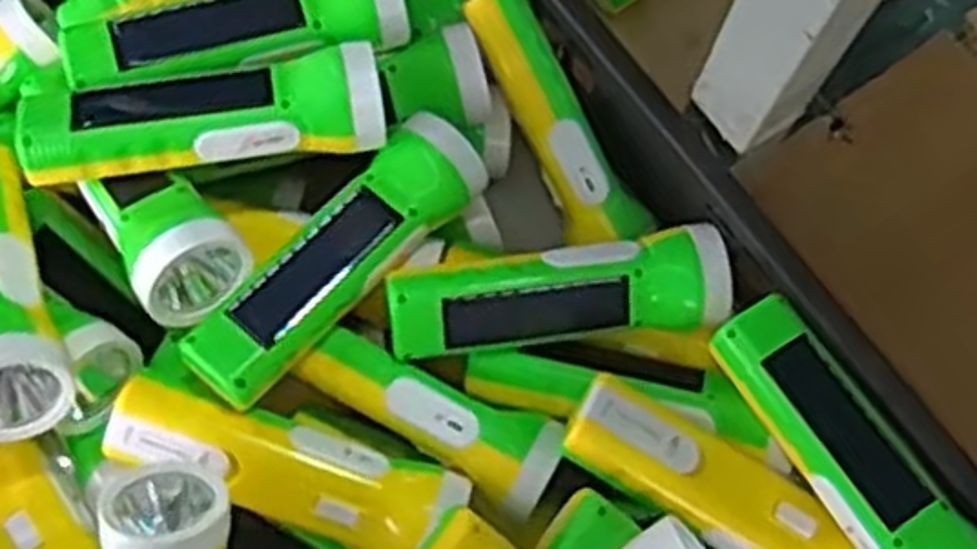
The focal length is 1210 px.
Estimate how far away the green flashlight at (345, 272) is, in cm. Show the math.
Opposite edges: (203, 383), (469, 138)
Physical size ≈ 17.4 cm
Size in the image = √((469 − 203)² + (383 − 138)²) = 362 px
Distance from the camera = focal length × physical size / size in the image = 1210 × 17.4 / 362 = 58.2 cm
